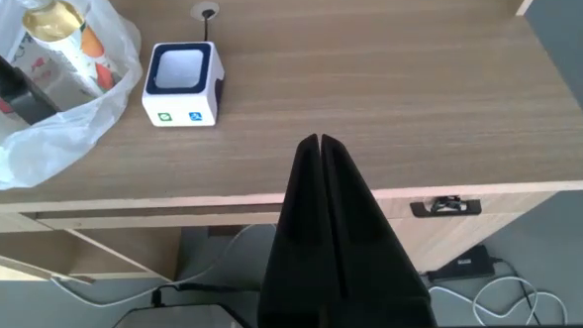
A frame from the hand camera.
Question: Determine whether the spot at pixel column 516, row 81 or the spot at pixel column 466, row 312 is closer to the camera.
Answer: the spot at pixel column 516, row 81

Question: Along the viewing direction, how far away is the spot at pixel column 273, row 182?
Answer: 42.0 cm

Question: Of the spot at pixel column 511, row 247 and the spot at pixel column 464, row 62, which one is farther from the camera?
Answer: the spot at pixel column 511, row 247

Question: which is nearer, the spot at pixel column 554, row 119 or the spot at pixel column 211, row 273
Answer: the spot at pixel column 554, row 119

